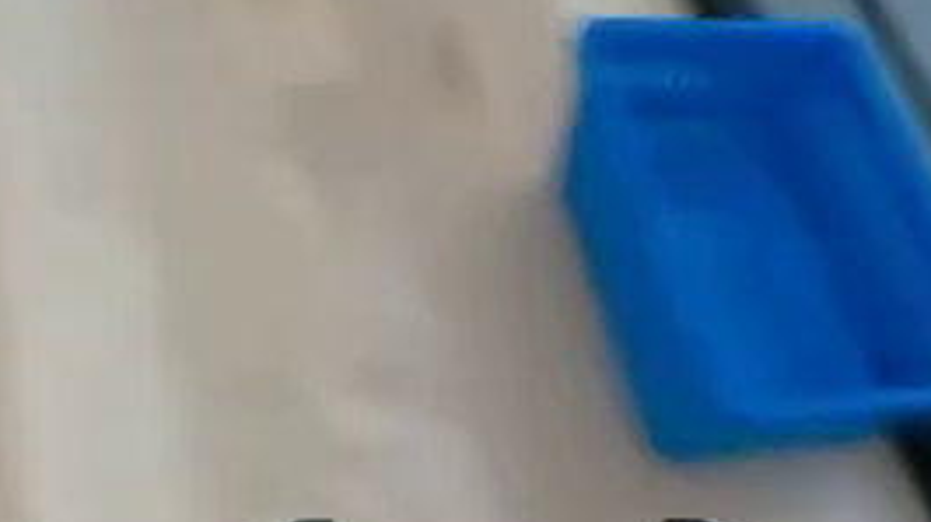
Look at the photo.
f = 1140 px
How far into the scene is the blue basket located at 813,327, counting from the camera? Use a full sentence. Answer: In this image, the depth of the blue basket located at 813,327 is roughly 40.9 cm.
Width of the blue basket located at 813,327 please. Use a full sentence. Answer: A gripper closing on the blue basket located at 813,327 needs an opening of about 12.0 cm.
